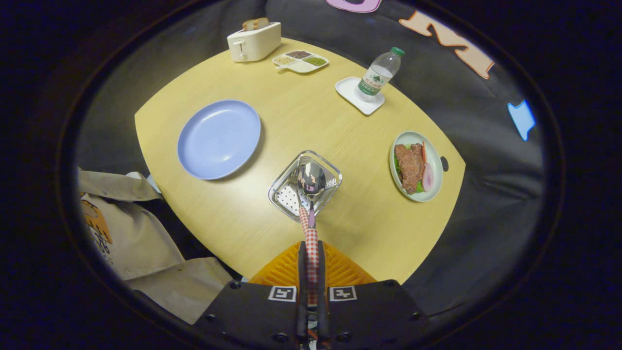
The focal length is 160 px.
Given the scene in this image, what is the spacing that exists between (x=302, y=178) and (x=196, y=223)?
0.287 metres

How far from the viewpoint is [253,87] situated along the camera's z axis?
0.344 m

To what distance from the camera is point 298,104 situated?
35.3cm

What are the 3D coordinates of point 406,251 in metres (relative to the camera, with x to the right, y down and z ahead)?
(0.244, 0.215, 0.334)

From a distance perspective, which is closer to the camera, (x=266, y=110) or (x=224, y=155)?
(x=224, y=155)

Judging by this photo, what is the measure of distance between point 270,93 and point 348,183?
0.331 meters

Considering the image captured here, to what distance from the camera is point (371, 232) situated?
12.95 inches

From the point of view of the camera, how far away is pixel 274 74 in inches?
14.18

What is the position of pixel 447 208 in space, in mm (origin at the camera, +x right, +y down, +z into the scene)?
(434, 103, 376)

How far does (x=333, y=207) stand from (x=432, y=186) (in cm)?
30.3

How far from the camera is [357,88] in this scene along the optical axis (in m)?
0.355

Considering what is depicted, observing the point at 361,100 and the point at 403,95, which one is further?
the point at 403,95

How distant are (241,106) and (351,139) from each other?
0.277m

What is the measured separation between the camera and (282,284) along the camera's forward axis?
0.073 metres

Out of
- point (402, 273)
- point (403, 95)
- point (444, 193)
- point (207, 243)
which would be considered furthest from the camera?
point (403, 95)

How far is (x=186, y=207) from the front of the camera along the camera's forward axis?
0.279 m

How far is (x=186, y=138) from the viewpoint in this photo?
0.280m

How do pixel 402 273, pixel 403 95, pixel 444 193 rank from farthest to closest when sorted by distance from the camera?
1. pixel 403 95
2. pixel 444 193
3. pixel 402 273

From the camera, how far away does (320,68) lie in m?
0.387

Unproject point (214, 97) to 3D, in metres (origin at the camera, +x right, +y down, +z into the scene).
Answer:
(-0.284, -0.273, 0.323)

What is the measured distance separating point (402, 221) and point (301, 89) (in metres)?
0.475

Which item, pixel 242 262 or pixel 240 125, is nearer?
pixel 242 262

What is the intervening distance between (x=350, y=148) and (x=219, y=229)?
361 mm
